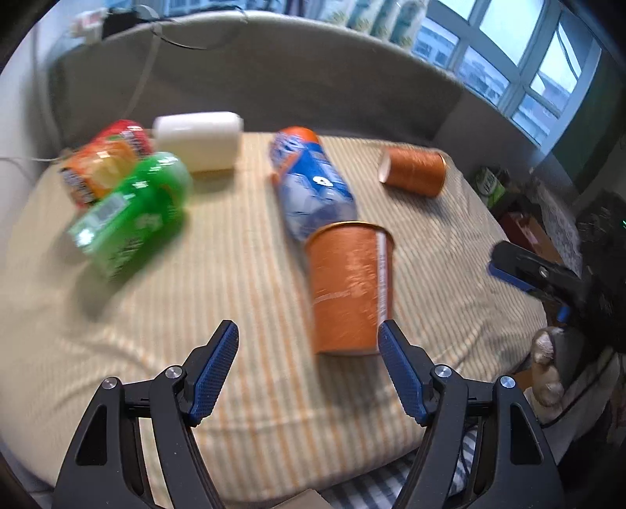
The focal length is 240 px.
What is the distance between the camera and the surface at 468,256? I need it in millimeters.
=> 282 mm.
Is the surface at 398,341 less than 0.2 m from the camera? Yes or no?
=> Yes.
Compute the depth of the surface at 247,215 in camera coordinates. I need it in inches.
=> 9.3 in.
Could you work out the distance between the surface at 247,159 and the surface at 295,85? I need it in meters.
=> 0.172 m.
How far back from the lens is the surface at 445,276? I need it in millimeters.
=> 248 mm.
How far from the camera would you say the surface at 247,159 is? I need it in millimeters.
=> 287 mm.
